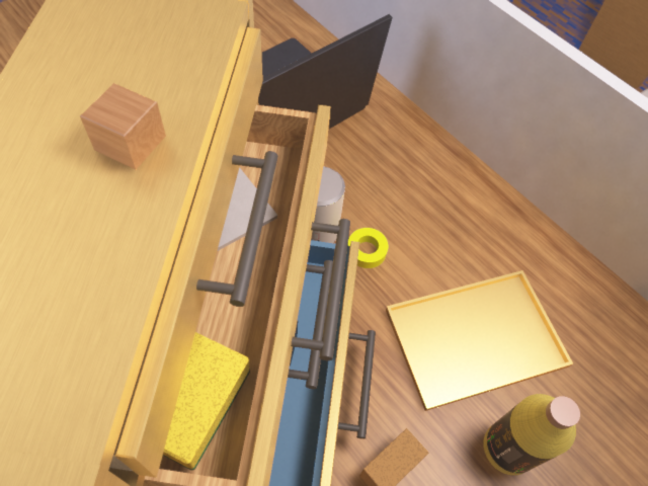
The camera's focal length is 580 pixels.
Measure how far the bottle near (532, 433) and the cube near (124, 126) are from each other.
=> 50.5 cm
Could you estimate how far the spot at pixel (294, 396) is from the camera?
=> 73.0 cm
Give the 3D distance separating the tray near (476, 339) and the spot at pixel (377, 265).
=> 17.4 cm
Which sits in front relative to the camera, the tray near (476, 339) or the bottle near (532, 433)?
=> the bottle
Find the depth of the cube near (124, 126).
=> 37.1 cm
